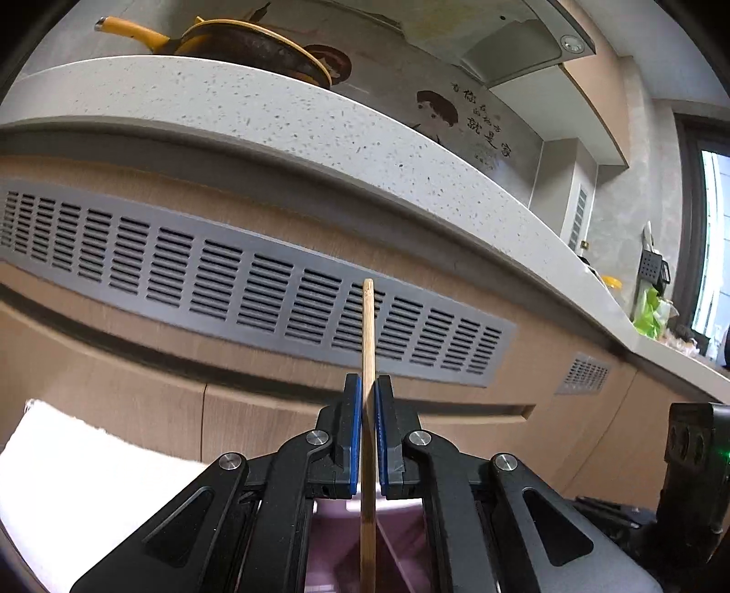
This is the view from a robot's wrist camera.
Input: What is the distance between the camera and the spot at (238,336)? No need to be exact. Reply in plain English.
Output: By my estimate, the spot at (238,336) is 0.18 m from the camera.
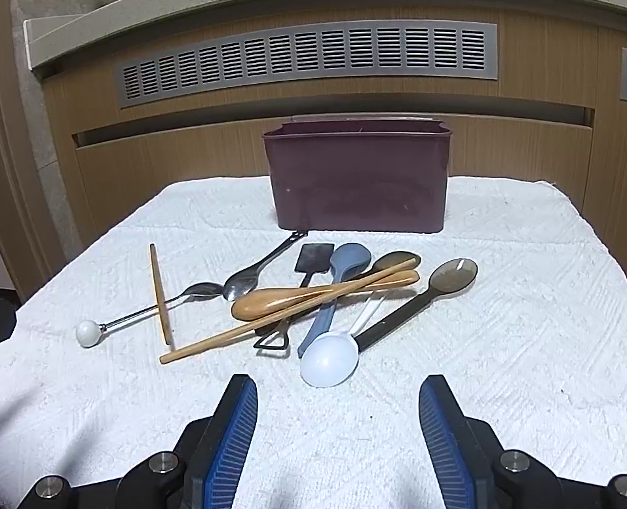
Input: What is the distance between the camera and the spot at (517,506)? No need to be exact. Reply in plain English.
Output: By my estimate, the spot at (517,506) is 0.06 m from the camera.
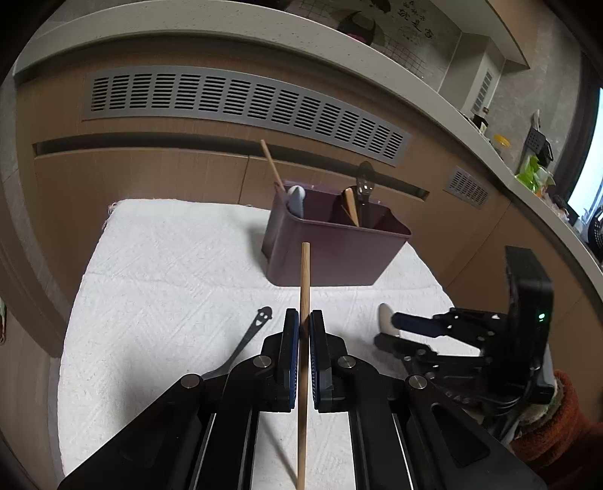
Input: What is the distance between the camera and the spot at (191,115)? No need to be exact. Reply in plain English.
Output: By my estimate, the spot at (191,115) is 0.26 m from the camera.
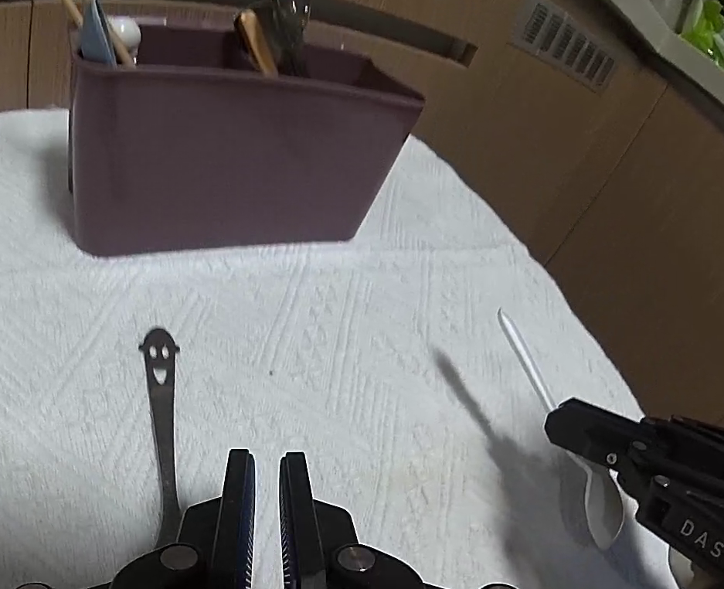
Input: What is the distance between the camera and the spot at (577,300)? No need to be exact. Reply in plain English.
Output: By my estimate, the spot at (577,300) is 0.86 m from the camera.
